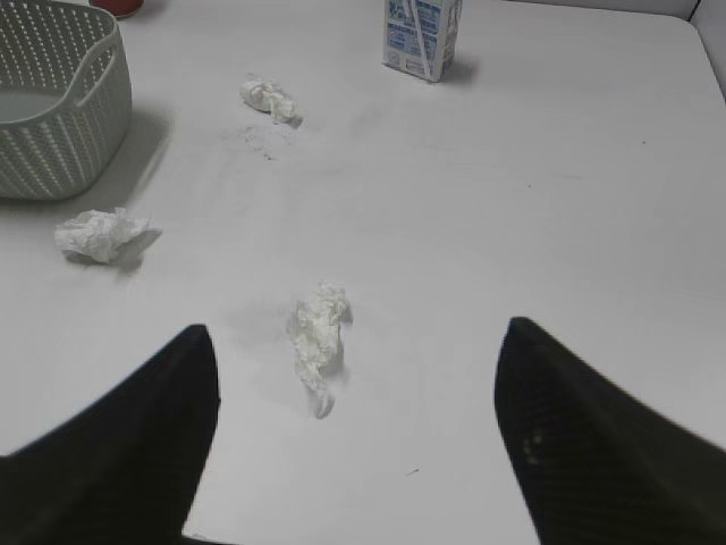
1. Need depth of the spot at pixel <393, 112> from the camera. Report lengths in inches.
19.7
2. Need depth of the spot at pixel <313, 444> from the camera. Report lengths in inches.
12.6
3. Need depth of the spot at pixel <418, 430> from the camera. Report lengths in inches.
12.8
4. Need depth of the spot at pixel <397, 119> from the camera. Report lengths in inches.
19.5
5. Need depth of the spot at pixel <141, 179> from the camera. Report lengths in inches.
17.7
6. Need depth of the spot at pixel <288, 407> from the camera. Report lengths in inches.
13.1
